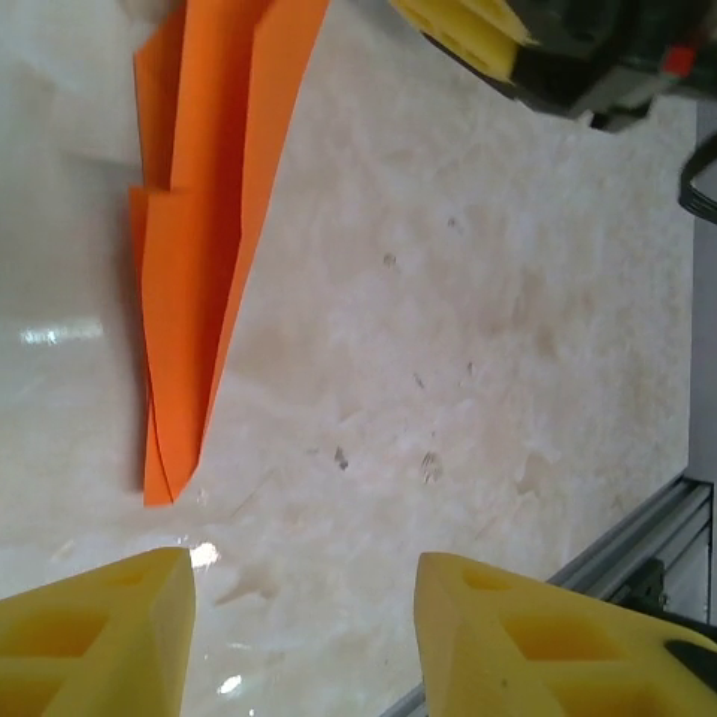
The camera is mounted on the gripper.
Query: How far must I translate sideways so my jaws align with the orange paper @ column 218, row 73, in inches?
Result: 1.0 in to the left
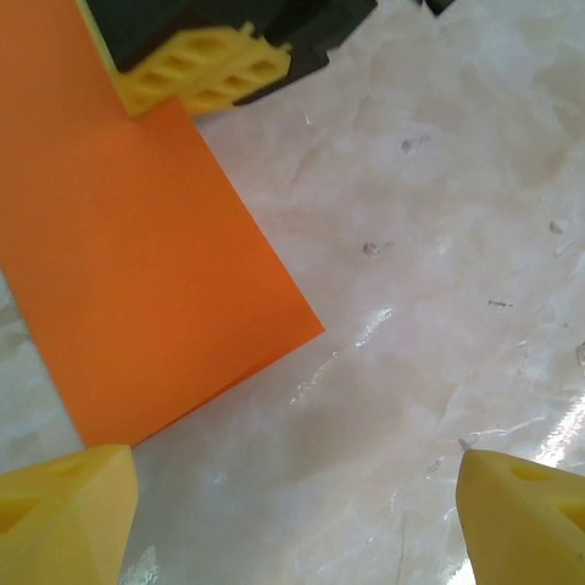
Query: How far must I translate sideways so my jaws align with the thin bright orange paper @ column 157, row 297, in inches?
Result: 1.9 in to the left
